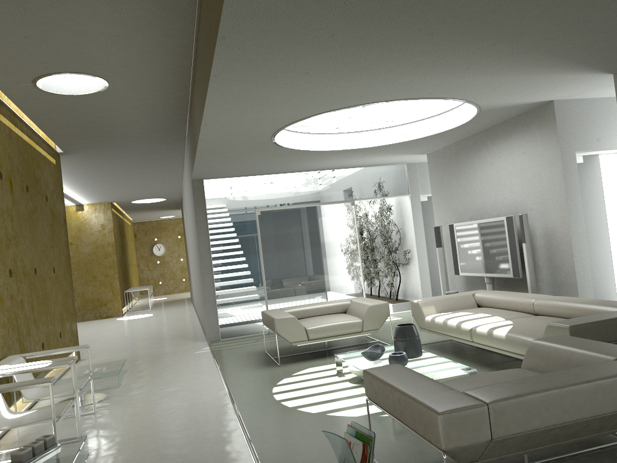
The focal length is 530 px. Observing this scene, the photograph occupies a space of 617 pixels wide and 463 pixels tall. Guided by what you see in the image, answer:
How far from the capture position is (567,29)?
3.82 m

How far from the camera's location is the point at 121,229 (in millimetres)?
17712

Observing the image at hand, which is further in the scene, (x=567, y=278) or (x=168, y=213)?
(x=168, y=213)

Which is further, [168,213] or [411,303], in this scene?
[168,213]

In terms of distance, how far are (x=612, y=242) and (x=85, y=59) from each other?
604 cm

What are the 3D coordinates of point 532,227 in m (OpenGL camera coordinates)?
(2.77, 0.05, -6.59)

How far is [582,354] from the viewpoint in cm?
316

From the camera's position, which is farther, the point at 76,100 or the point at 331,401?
the point at 76,100

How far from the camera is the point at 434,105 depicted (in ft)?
22.3

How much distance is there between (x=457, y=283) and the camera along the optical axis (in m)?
8.52

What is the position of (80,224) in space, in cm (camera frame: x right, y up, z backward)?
(-646, 20, -1513)

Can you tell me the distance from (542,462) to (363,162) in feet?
21.7

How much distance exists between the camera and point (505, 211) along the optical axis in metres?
7.09

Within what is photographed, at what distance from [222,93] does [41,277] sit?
3.89 metres

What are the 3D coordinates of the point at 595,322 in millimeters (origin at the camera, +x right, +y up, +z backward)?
(2149, -679, -3999)

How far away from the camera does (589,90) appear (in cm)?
574

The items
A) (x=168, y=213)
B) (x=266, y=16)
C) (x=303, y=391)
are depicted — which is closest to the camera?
(x=266, y=16)

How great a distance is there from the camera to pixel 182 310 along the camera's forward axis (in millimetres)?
14926

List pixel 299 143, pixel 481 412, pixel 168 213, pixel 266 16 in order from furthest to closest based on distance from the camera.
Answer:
pixel 168 213
pixel 299 143
pixel 266 16
pixel 481 412

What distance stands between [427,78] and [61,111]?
431cm

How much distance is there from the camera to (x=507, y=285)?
723 centimetres

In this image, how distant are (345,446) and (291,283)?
6.23 meters

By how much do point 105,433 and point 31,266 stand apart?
266cm
